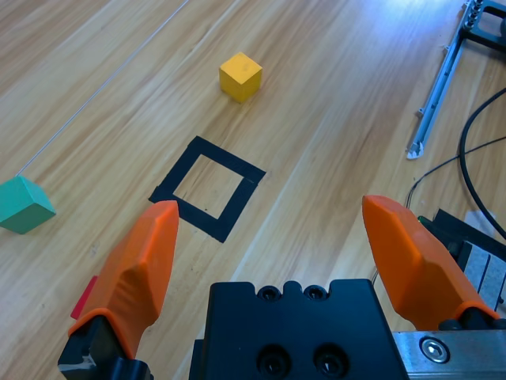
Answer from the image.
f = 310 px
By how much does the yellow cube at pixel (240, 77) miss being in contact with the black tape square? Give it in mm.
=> About 68 mm.
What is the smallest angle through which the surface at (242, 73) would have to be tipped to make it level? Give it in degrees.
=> About 2°.
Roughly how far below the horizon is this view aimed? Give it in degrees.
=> About 67°.
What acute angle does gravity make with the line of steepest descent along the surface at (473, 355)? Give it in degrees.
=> About 52°.
